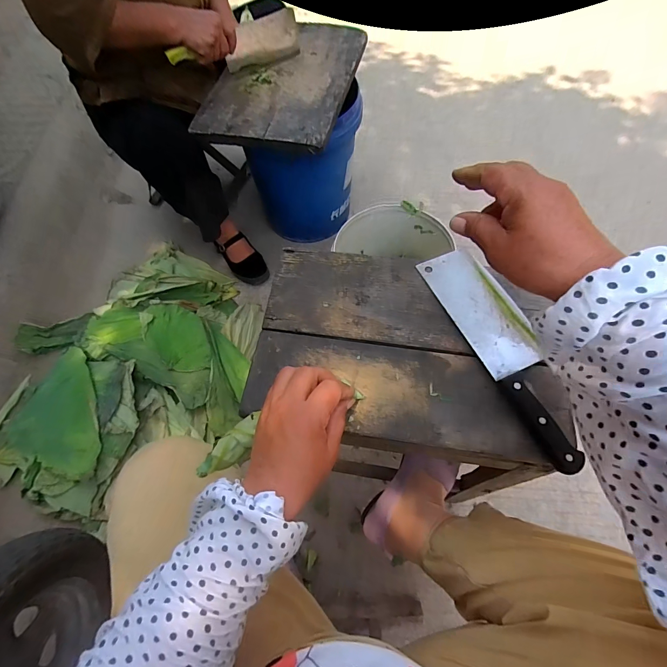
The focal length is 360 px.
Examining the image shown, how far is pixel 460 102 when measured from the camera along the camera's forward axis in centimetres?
152.5

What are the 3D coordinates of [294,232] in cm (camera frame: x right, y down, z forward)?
(-12.2, -31.5, 112.0)

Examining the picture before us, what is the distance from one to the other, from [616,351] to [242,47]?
926 mm

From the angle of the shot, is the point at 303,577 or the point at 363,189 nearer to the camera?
the point at 303,577

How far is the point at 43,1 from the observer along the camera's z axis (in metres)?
0.599

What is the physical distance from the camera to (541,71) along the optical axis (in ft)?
5.355

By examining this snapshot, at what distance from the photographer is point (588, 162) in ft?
4.402

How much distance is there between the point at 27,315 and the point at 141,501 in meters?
0.898

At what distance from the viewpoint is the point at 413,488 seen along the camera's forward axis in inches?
22.00

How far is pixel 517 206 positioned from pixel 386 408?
9.21 inches

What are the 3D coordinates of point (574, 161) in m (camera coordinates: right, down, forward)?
(0.896, -0.639, 1.334)

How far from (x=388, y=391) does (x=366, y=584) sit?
0.576 m

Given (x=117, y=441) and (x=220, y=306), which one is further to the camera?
(x=220, y=306)

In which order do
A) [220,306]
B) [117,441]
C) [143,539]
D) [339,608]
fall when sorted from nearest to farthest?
[143,539] → [339,608] → [117,441] → [220,306]

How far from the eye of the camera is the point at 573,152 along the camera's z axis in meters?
1.362

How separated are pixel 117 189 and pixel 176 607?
1.409 metres

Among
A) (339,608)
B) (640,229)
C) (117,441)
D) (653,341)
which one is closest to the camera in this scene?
(653,341)

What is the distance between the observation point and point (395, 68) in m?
1.641

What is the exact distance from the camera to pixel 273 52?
0.824 metres

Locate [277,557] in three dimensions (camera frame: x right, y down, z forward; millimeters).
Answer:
(-47, 189, 302)

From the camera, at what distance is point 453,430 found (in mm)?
386

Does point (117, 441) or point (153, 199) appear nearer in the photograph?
point (117, 441)

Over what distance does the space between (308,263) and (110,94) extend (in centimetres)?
70.4
